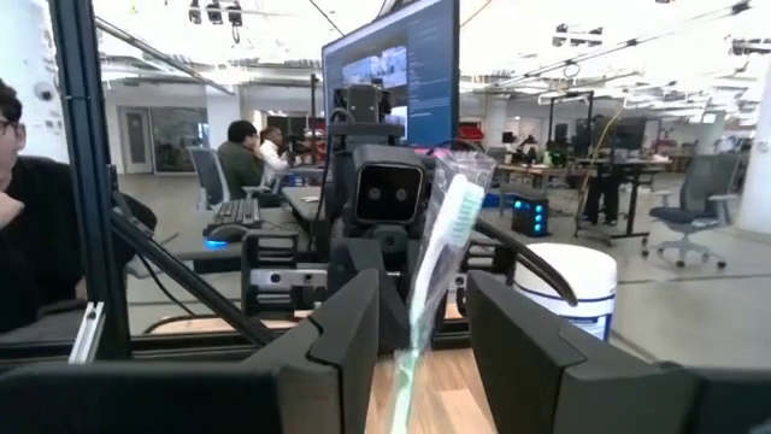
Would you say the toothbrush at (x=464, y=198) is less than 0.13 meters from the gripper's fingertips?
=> yes
